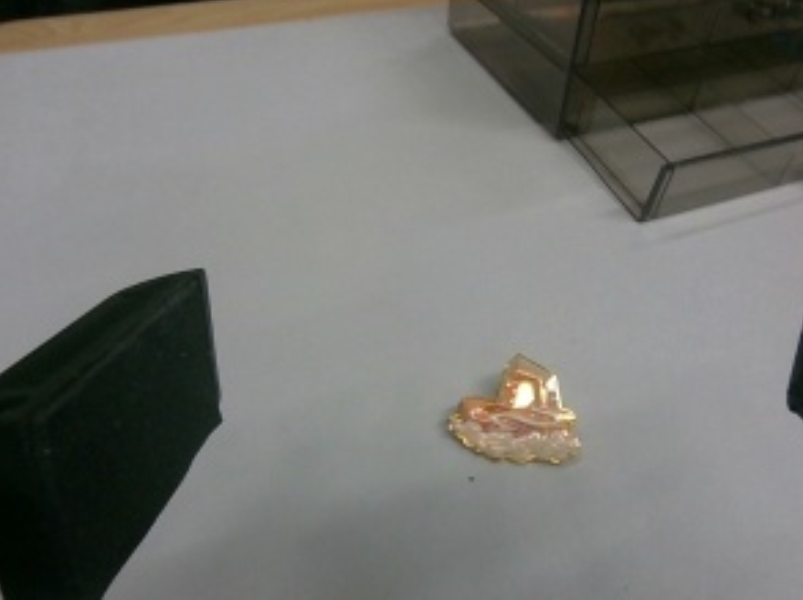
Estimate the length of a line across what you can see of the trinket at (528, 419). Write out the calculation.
Actual size ≈ 3.0 cm
Edge pixels: (484, 457), (560, 394)
Size in the image = √((560 - 484)² + (457 - 394)²) = 99 px
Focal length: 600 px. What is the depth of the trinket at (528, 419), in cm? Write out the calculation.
Depth = focal length · actual size / size in the image = 600 · 3.0 / 99 = 18.2 cm
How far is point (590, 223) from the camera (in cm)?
25.6
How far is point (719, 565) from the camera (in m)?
0.16
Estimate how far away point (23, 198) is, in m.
0.25
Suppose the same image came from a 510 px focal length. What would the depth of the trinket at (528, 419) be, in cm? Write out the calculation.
Depth = focal length · actual size / size in the image = 510 · 3.0 / 99 = 15.5 cm
